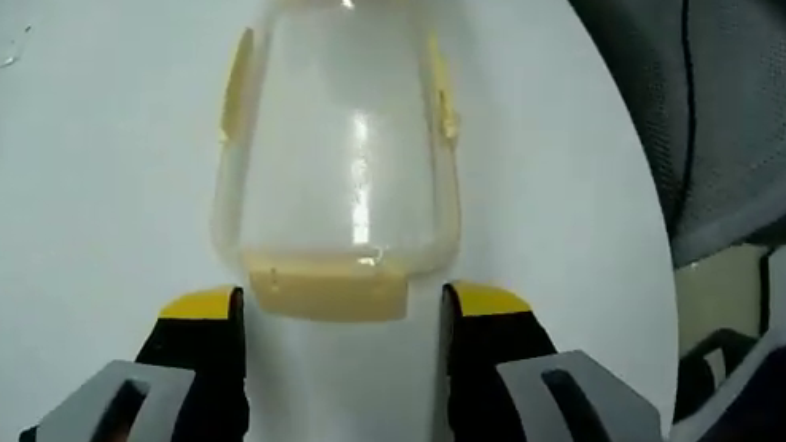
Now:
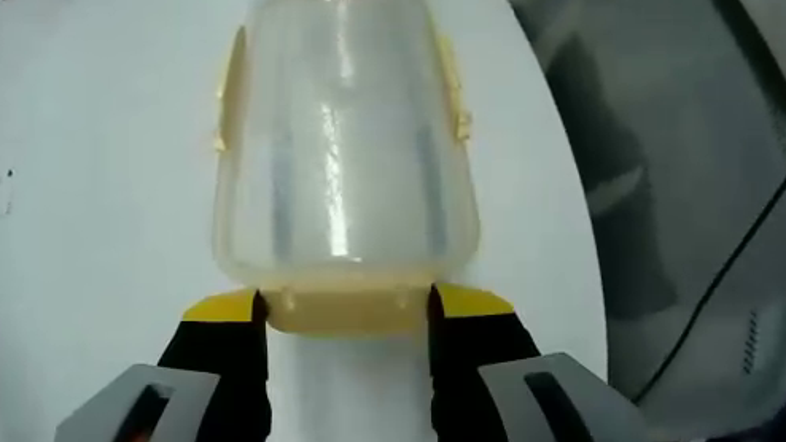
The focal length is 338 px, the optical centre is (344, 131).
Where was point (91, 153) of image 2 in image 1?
out of view
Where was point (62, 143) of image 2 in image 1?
out of view
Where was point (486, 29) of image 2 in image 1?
out of view
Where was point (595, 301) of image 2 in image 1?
[599, 69]
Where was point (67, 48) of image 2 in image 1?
out of view
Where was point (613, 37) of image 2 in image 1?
out of view
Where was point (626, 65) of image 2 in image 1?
out of view
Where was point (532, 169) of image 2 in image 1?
out of view
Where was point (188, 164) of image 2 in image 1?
out of view
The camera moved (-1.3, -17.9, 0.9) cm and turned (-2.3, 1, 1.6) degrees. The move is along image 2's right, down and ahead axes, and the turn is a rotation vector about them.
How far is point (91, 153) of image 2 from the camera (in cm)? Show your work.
In image 1: out of view, so can't triangulate
Depth ~ 25.8 cm
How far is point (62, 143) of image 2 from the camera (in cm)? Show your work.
In image 1: out of view, so can't triangulate
Depth ~ 26.6 cm
